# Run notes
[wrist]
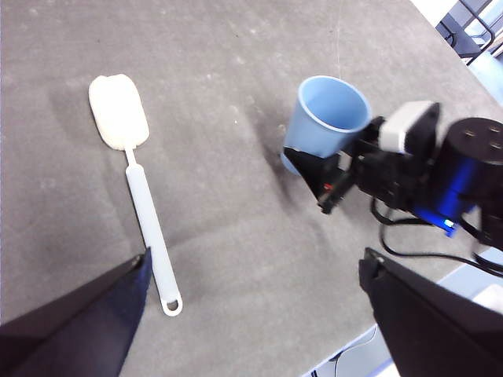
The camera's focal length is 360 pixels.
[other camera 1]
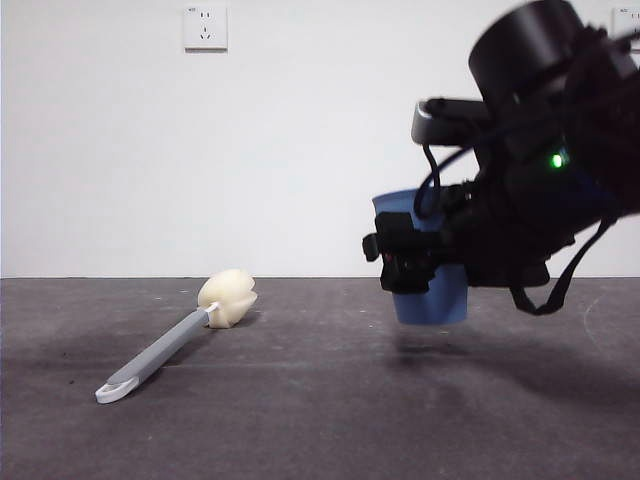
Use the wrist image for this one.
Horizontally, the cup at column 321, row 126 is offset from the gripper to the right.
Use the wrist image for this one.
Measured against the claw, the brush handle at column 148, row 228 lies left.
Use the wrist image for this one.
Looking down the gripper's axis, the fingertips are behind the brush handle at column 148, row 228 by 215 millimeters.
